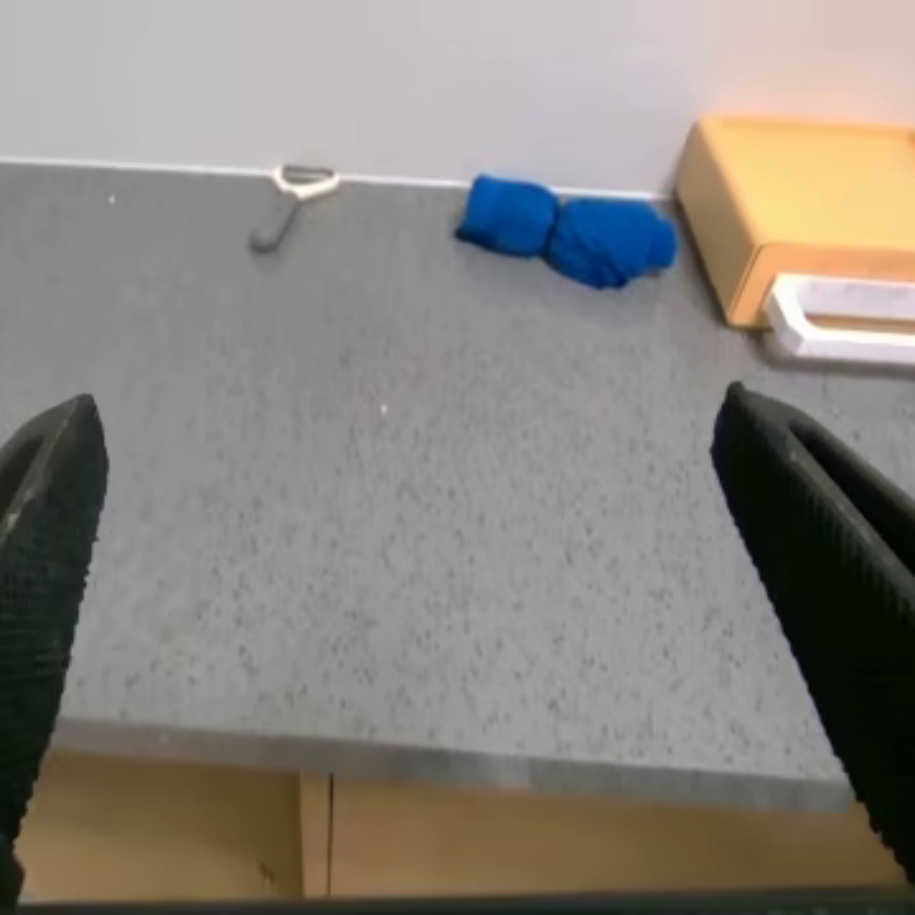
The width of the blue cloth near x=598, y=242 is 6.8cm.
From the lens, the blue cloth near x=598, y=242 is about 65.4cm away.
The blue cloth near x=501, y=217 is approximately 7.1cm in width.
